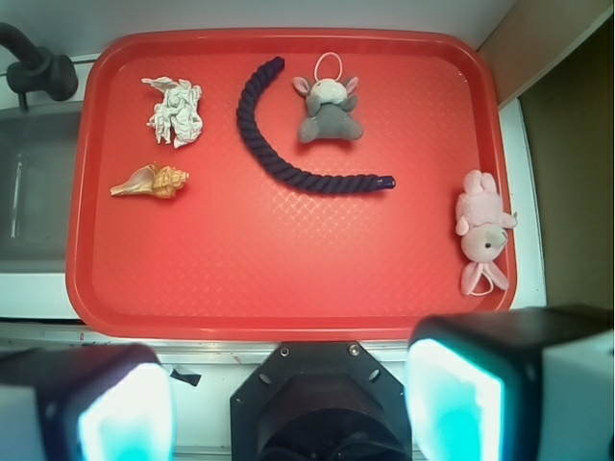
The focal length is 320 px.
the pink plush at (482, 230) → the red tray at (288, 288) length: 19.0cm
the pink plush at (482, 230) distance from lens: 29.0cm
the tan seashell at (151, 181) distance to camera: 28.6cm
